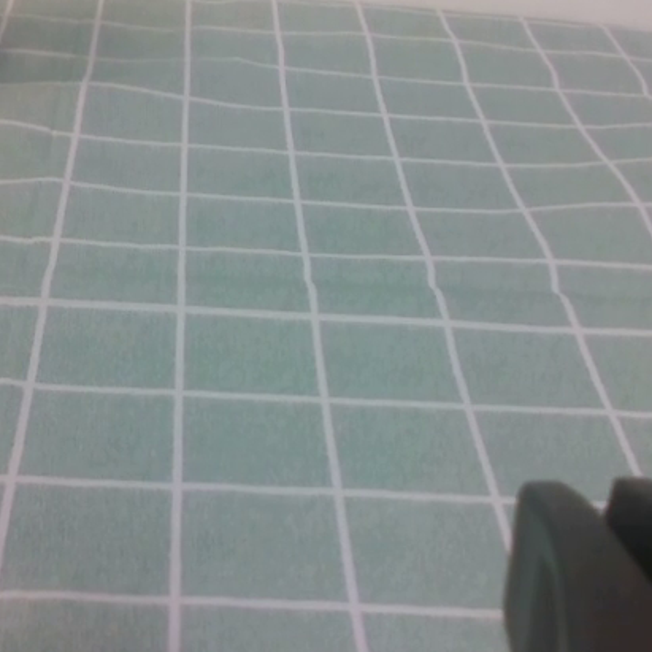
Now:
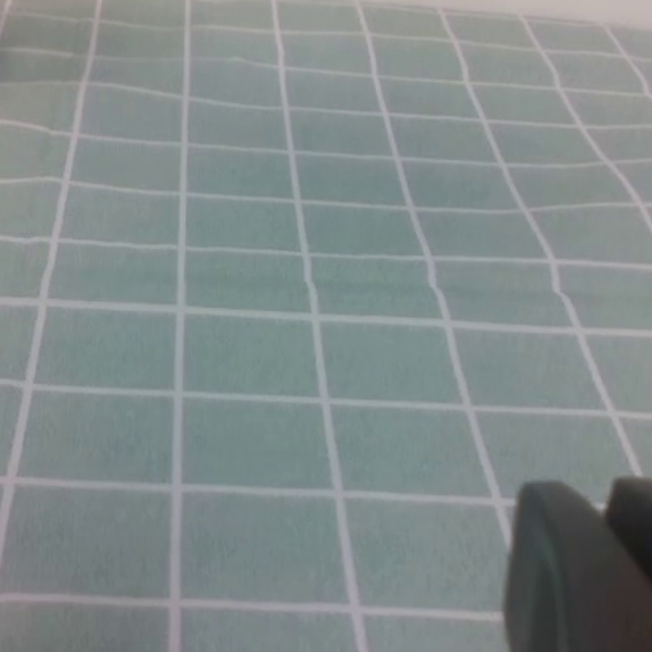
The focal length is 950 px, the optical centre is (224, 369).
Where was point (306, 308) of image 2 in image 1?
[306, 308]
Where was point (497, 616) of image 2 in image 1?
[496, 613]
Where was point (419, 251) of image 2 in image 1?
[418, 251]
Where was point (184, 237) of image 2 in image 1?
[185, 237]
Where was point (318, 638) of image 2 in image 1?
[317, 635]
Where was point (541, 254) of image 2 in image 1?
[540, 254]
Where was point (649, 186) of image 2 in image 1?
[648, 186]
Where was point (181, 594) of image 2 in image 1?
[181, 591]
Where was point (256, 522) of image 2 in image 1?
[255, 520]
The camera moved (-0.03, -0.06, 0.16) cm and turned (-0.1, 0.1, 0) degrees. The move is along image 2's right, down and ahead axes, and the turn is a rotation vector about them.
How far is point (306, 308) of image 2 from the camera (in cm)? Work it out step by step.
Same point in image 1: (306, 308)
Lens distortion: small
With the camera's turn undone = (306, 308) rotated by (0.1, -0.1, 0) degrees = (304, 306)
Disparity in x = 304 - 306 = -2 px, too small to triangulate
Depth ~ 36.9 cm
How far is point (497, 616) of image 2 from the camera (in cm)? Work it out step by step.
Same point in image 1: (496, 613)
Lens distortion: small
With the camera's turn undone = (496, 613) rotated by (0.1, -0.1, 0) degrees = (494, 611)
Disparity in y = 611 - 616 = -5 px, too small to triangulate
Depth ~ 27.0 cm
